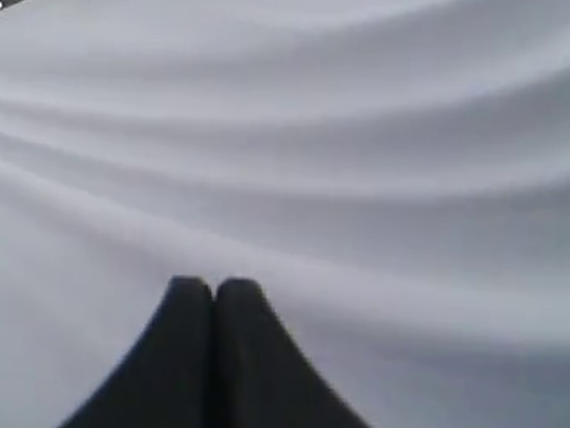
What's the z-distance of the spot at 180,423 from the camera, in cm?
8 centimetres, roughly.
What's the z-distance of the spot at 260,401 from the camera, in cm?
9 centimetres, roughly.
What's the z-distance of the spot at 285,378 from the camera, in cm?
9 centimetres, roughly.
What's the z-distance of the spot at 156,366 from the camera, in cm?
9 centimetres, roughly.
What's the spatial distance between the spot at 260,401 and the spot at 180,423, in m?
Somewhere around 0.01 metres.
